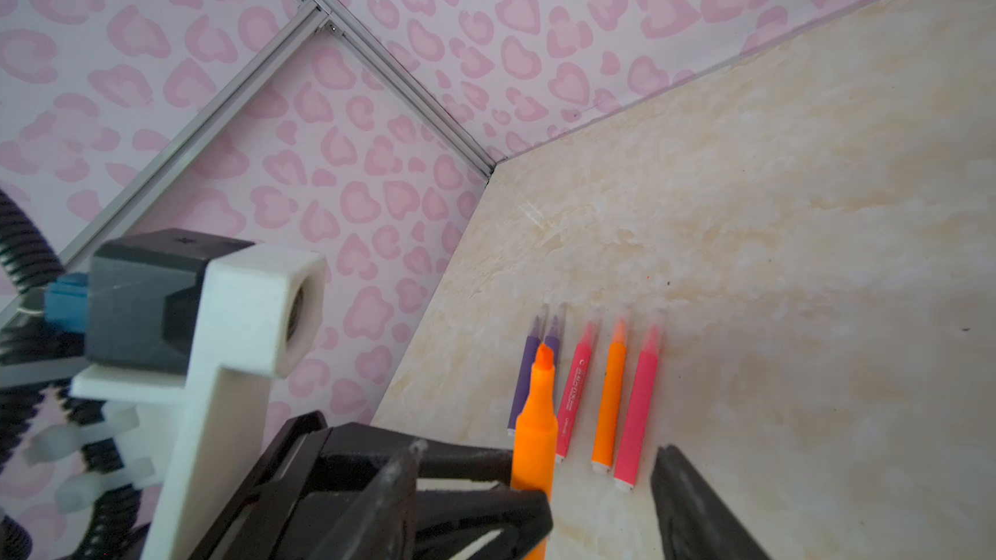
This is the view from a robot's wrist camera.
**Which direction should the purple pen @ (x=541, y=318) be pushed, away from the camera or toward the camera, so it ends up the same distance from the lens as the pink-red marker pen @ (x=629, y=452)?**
toward the camera

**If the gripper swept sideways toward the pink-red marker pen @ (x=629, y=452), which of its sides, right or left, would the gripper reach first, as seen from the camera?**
left

